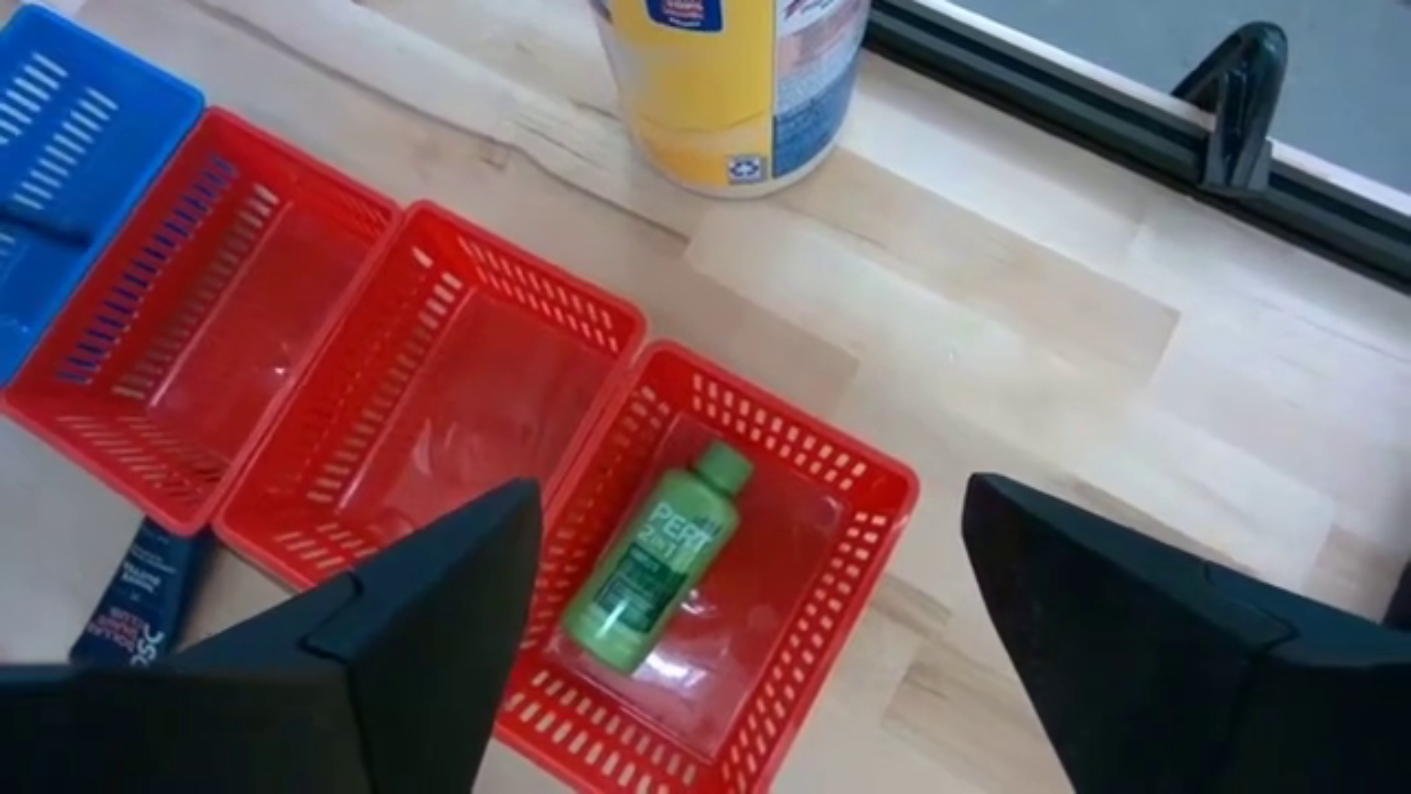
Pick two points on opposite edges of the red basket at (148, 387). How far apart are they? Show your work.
Real size ≈ 14.9 cm
Edge pixels: (97, 472), (301, 152)
Size in the image = sqrt((301 - 97)^2 + (472 - 152)^2) = 379 px
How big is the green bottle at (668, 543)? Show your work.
Real size ≈ 9.6 cm
Edge pixels: (593, 652), (733, 451)
Size in the image = sqrt((733 - 593)^2 + (652 - 451)^2) = 245 px
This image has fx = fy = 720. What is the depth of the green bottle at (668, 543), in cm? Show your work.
Depth = focal length * real size / size in the image = 720 * 9.6 / 245 = 28.2 cm
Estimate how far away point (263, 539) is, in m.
0.27
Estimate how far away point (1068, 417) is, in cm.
31.2
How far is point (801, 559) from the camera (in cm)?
30.7
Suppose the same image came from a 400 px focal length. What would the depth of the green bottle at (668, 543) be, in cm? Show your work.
Depth = focal length * real size / size in the image = 400 * 9.6 / 245 = 15.7 cm
